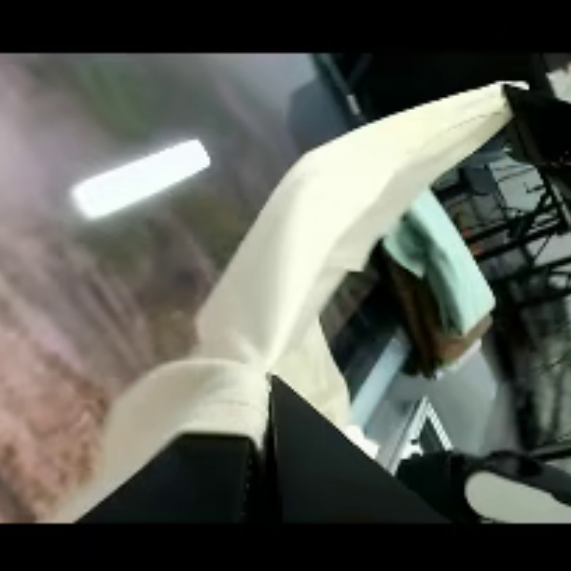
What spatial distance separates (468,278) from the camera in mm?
1055

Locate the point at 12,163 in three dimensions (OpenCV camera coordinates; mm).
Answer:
(-227, -101, 553)

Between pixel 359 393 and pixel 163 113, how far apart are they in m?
0.426

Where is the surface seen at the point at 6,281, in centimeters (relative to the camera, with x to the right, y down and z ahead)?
(-21.1, -0.3, 50.3)

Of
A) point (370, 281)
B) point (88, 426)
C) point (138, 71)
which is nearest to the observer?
point (88, 426)

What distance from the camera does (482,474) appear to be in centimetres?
77.5

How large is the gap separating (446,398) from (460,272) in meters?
0.218

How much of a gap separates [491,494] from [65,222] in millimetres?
549

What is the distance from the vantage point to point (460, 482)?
79.2cm

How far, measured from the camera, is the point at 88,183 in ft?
2.016

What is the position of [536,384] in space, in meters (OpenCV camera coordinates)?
(1.365, 0.543, 3.702)

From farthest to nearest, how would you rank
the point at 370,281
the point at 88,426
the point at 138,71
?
the point at 370,281 → the point at 138,71 → the point at 88,426

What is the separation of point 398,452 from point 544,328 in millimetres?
3178

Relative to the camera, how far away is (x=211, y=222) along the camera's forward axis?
74.7 cm

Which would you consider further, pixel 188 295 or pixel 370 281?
pixel 370 281

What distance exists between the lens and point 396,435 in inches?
36.21

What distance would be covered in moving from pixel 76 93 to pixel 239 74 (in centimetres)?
32.6

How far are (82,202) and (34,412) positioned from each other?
8.05 inches

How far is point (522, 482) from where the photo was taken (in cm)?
74.6

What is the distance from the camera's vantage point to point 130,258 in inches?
24.48

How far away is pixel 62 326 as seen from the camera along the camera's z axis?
53.1cm

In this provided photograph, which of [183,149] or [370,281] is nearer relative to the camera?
[183,149]

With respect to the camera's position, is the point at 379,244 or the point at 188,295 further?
the point at 379,244
